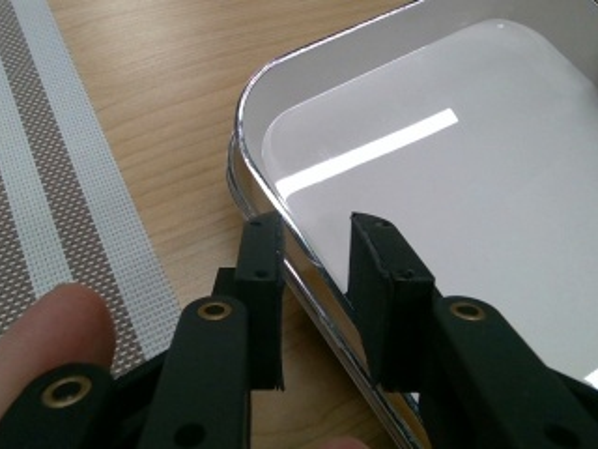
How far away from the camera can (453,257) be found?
0.131 metres

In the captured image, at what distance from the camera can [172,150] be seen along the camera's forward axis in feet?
0.506

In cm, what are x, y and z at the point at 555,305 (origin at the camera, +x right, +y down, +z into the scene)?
(7.7, 2.4, 12.5)

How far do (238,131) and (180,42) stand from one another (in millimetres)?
108

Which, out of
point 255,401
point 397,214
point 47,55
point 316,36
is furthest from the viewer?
point 316,36

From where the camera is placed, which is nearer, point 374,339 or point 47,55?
point 374,339

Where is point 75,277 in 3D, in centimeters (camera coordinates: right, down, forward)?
(-7.0, 1.7, 12.3)

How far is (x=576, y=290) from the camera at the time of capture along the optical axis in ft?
0.421

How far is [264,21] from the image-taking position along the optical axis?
0.203 meters

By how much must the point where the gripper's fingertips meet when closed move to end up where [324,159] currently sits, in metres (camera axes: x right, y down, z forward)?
(0.004, -0.030, 0.029)

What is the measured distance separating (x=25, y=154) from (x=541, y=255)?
0.593 ft

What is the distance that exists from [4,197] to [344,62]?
0.415ft

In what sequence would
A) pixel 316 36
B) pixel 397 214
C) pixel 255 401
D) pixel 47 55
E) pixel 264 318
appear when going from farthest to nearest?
pixel 316 36 > pixel 47 55 > pixel 397 214 > pixel 255 401 > pixel 264 318

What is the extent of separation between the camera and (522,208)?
14.4cm

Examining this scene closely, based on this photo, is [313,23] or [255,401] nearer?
[255,401]

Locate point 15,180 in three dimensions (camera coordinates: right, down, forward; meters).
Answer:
(-0.098, -0.015, 0.136)

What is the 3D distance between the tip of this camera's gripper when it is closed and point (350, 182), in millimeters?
36

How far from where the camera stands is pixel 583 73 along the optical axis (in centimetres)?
16.9

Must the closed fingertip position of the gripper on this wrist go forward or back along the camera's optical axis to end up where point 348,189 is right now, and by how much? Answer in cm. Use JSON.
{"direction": "forward", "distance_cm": 2.4}

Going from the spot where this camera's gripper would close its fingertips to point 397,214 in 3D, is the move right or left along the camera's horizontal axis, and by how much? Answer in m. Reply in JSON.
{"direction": "right", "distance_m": 0.028}

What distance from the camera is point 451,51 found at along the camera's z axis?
0.568 ft

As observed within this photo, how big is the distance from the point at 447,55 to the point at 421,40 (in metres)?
0.014

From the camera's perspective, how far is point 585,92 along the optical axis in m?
0.169

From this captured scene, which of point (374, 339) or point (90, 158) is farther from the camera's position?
point (90, 158)

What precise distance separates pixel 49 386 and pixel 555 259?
14.2 cm

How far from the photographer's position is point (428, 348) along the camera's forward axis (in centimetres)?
7.0
